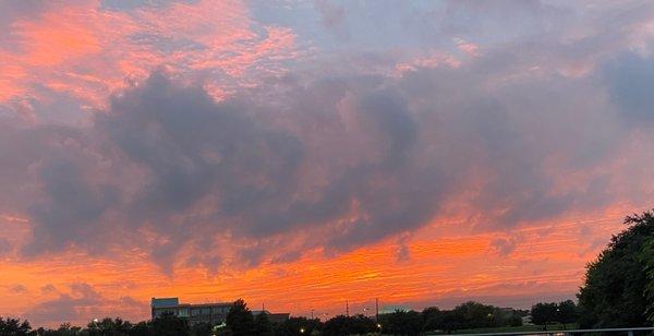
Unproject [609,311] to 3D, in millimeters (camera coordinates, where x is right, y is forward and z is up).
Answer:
(21258, 52312, -10772)

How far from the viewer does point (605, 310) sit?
2175 inches

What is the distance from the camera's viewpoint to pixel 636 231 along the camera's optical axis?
56.2 metres

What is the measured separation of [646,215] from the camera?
5769 cm

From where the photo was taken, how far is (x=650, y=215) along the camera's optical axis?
57594 millimetres

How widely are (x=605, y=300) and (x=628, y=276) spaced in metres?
5.84

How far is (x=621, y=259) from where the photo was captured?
49.3 meters

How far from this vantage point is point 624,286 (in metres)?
46.9

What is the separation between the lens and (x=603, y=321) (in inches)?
2227

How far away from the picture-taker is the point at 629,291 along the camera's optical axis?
147ft

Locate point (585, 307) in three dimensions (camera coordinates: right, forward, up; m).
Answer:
(28.87, 77.62, -15.50)

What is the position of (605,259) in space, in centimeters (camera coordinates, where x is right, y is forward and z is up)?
(2344, 5859, -766)

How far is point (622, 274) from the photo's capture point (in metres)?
46.3

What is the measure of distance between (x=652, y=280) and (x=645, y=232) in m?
25.4

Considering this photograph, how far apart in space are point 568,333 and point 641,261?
75.9ft
